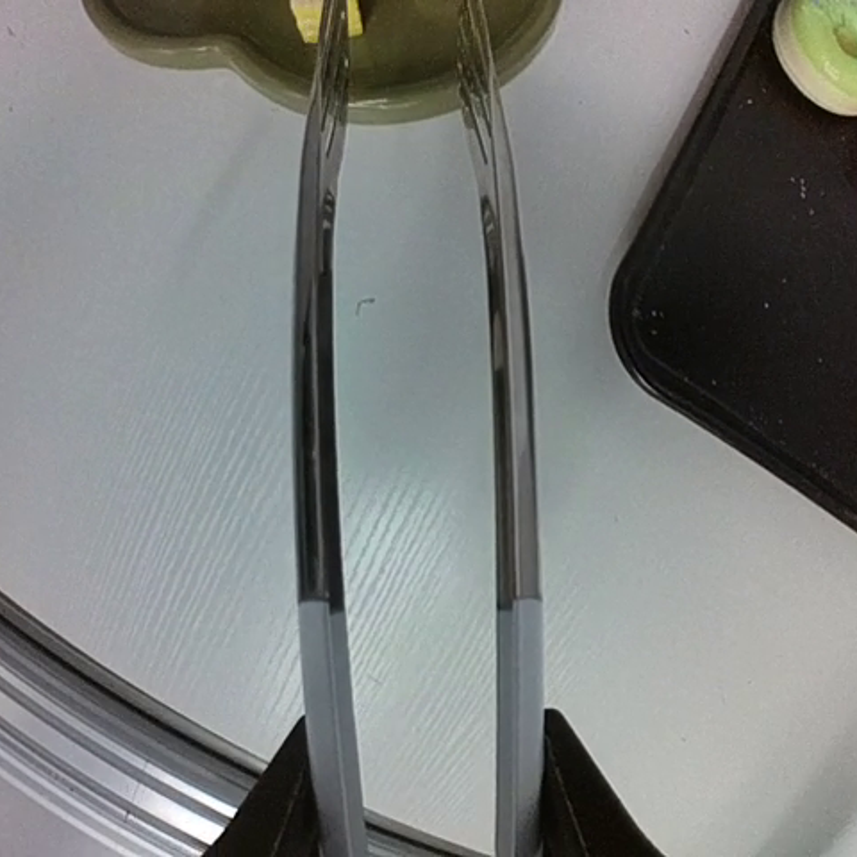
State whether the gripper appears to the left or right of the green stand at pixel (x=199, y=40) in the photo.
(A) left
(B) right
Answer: B
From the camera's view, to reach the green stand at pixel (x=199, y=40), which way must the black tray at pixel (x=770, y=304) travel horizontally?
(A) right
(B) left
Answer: B
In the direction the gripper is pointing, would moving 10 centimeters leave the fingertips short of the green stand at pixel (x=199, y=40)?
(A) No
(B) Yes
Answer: B
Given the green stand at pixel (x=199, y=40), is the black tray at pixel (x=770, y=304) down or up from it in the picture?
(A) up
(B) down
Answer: B
